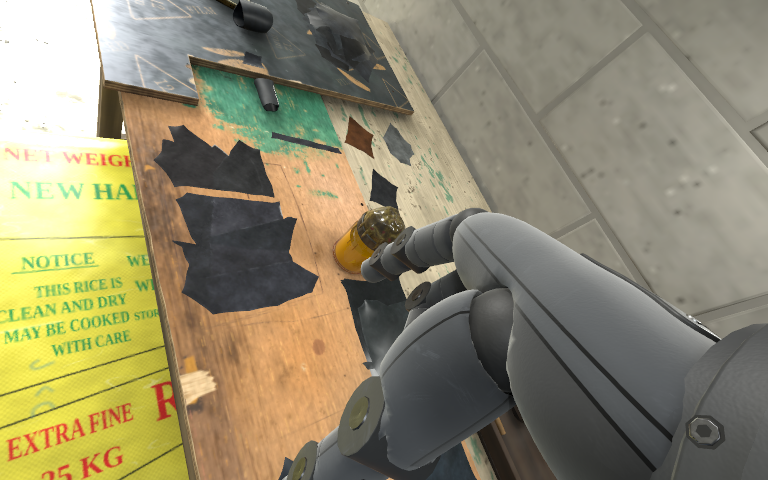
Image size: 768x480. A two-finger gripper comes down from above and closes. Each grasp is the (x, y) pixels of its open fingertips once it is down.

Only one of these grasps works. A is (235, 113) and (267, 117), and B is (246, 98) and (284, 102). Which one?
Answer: B

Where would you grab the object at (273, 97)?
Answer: [[250, 94], [279, 99]]

